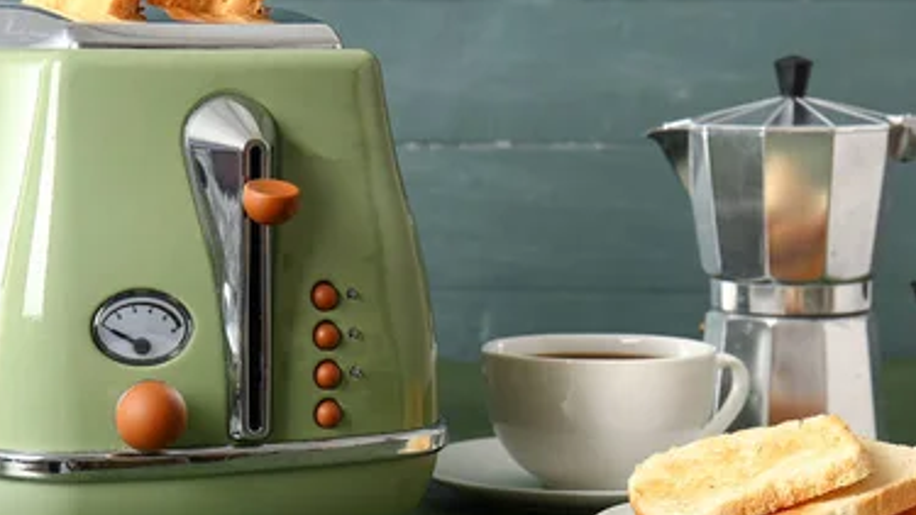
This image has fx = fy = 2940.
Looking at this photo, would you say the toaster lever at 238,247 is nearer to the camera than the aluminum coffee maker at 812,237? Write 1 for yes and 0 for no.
1
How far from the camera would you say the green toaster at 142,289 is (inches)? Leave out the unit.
41.4
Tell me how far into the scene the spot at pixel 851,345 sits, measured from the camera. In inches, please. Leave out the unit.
53.5
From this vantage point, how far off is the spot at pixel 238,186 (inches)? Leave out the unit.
41.7
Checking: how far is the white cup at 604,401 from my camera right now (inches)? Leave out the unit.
46.9
